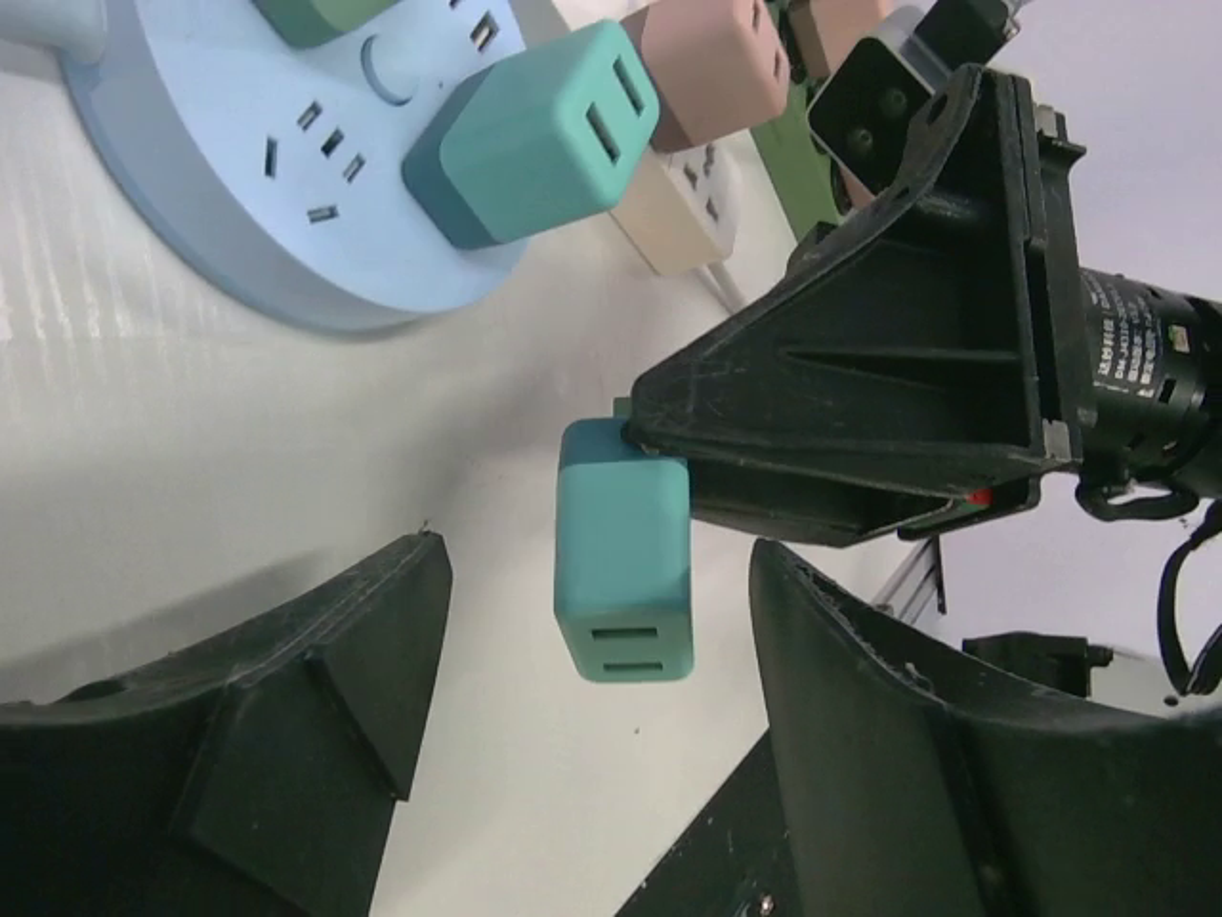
[request] Measure the teal plug at (621, 497) for me, longest side.
[reply] approximately 0.050 metres
[request] Do you know how wide the teal plug at (621, 497) is?
[reply] approximately 0.025 metres
